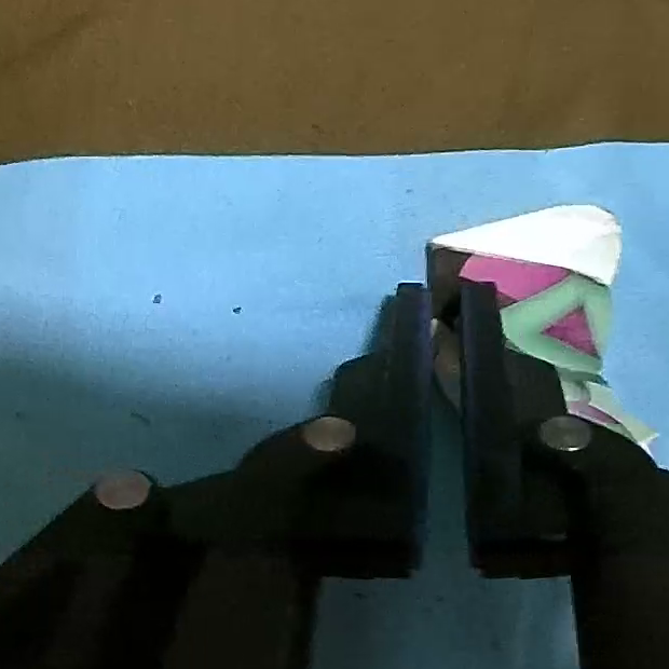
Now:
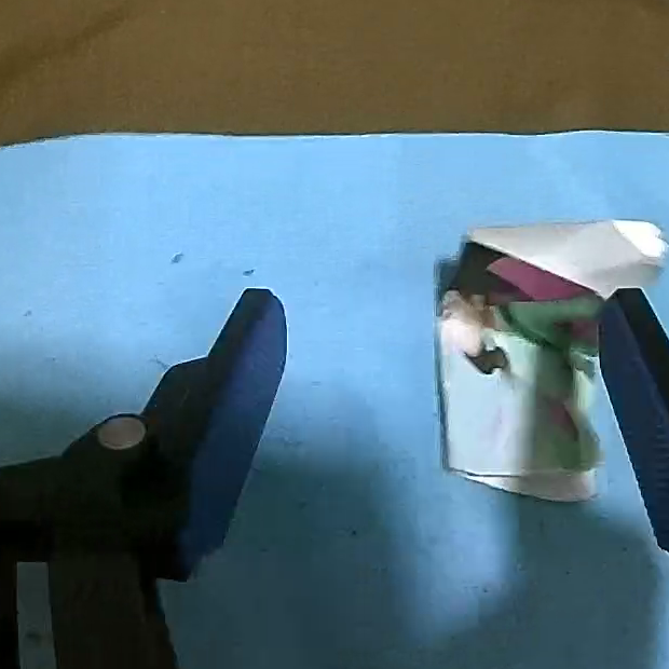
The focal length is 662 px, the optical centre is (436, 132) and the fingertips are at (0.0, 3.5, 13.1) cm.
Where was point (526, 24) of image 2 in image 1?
[535, 20]
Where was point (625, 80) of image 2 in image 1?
[643, 83]
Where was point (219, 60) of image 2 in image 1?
[197, 67]
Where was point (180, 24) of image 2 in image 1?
[154, 25]
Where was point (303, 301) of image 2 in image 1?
[292, 341]
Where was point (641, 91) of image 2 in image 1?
[660, 95]
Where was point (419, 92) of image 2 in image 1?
[418, 100]
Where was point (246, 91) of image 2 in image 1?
[225, 103]
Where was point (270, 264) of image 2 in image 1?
[257, 301]
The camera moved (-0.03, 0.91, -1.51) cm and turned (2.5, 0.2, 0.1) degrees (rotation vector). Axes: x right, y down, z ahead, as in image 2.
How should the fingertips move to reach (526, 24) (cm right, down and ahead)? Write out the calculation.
Match in image 1: (535, 20)
Lens distortion: small
With the camera's turn undone = (535, 20) rotated by (-2.5, -0.2, -0.1) degrees = (532, 49)
Disparity in y = 49 - 24 = 25 px
Pixels from centre = 49 - 132 = -83 px
Depth = (focal length * move down - pixels from centre * move ahead) / disparity = (662 * 0.91 - (-83) * (-1.51)) / 25 = (602.42 - 125.33) / 25 = 477.09 / 25 = 19.1 cm
Right of the camera = (x - centre x) * depth / focal length = (526 - 436) * 19.1 / 662 = 2.6 cm
Down from the camera = (y - centre y) * depth / focal length = (24 - 132) * 19.1 / 662 = -3.1 cm
From the fingertips = (right, down, depth) - fingertips = (2.6, -3.1, 19.1) - (0.0, 3.5, 13.1) = (2.6, -6.6, 6.0) cm
Between the fingers? no
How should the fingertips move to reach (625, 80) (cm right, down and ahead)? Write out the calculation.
Match in image 1: (643, 83)
Lens distortion: small
With the camera's turn undone = (643, 83) rotated by (-2.5, -0.2, -0.1) degrees = (640, 112)
Disparity in y = 112 - 80 = 32 px
Pixels from centre = 112 - 132 = -20 px
Depth = (focal length * move down - pixels from centre * move ahead) / disparity = (662 * 0.91 - (-20) * (-1.51)) / 32 = (602.42 - 30.2) / 32 = 572.22 / 32 = 17.9 cm
Right of the camera ≈ 5.3 cm
Down from the camera ≈ -1.5 cm
From the fingertips = (right, down, depth) - fingertips = (5.3, -1.5, 17.9) - (0.0, 3.5, 13.1) = (5.3, -5.0, 4.8) cm
Between the fingers? no
